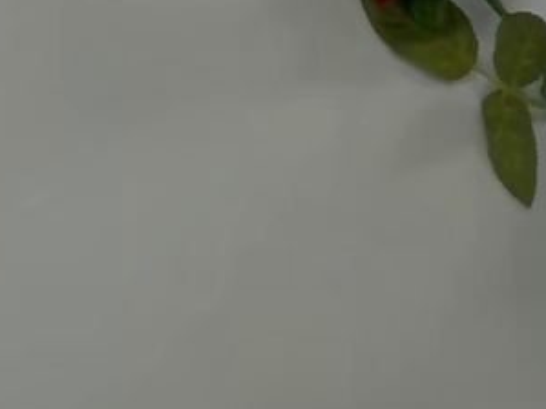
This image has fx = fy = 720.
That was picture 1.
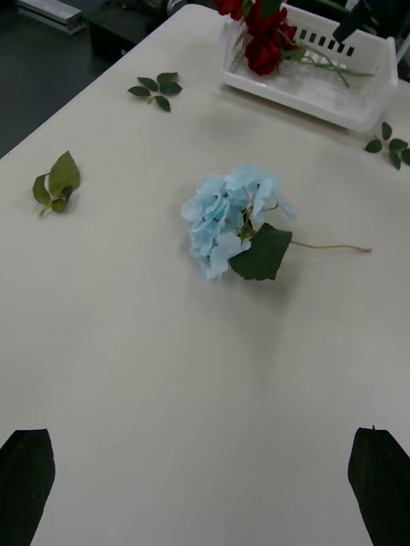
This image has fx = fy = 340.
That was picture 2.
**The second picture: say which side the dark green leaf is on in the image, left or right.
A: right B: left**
A: right

